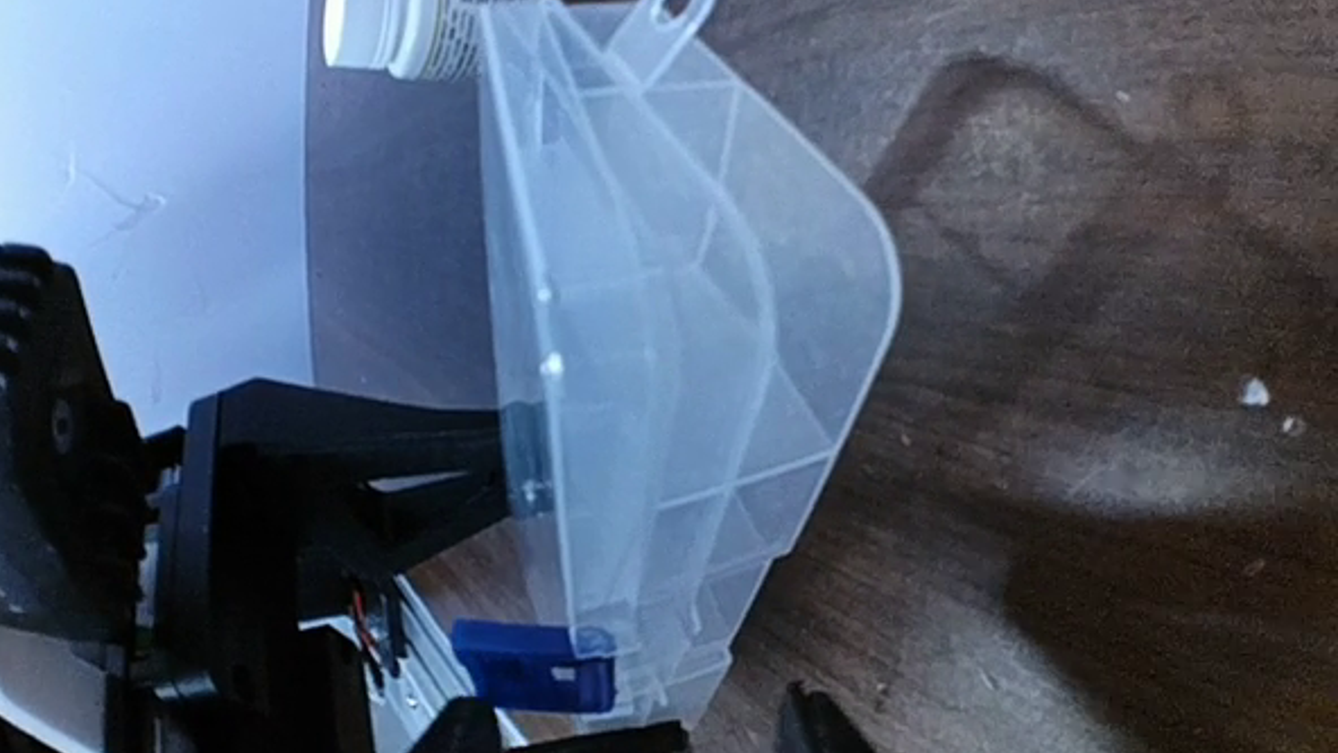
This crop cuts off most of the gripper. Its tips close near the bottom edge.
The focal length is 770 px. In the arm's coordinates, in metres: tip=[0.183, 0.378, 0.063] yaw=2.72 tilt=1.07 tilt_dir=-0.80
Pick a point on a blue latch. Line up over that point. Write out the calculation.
Blue latch: at (520, 665)
Going straight down, the gripper lands at: (893, 626)
Offset right in the image ≈ -0.008 m
Offset up in the image ≈ 0.011 m, after correcting for the viewing angle (in raw pixels, the point is below the landing spot)
Image right, in the arm's axes = (cos(yaw), sin(yaw)) = (cos(2.72), sin(2.72)) = (-0.912, 0.409)
Image up, in the arm's axes = (-sin(yaw), cos(yaw)) = (-0.409, -0.912)
Move = offset right * image right + offset up * image up = -0.008 * (-0.912, 0.409) + 0.011 * (-0.409, -0.912) = (0.003, -0.013) m
New position = tip + move = (0.183, 0.378) + (0.003, -0.013) = (0.186, 0.365) m
Length of the move = sqrt(0.003^2 + (-0.013)^2) = 0.013 m
Lined up before the move (within 0.02 m)? 0.013 < 0.02, so yes
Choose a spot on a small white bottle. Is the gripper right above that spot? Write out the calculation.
Small white bottle: at (401, 19)
Going straight down, the gripper lands at: (893, 626)
Offset right in the image ≈ -0.114 m
Offset up in the image ≈ 0.124 m
Image right, in the arm's axes = (cos(yaw), sin(yaw)) = (cos(2.72), sin(2.72)) = (-0.912, 0.409)
Image up, in the arm's axes = (-sin(yaw), cos(yaw)) = (-0.409, -0.912)
Move = offset right * image right + offset up * image up = -0.114 * (-0.912, 0.409) + 0.124 * (-0.409, -0.912) = (0.053, -0.160) m
New position = tip + move = (0.183, 0.378) + (0.053, -0.160) = (0.236, 0.218) m
Length of the move = sqrt(0.053^2 + (-0.160)^2) = 0.169 m
Lined up (within 0.02 m)? 0.169 >= 0.02, so no
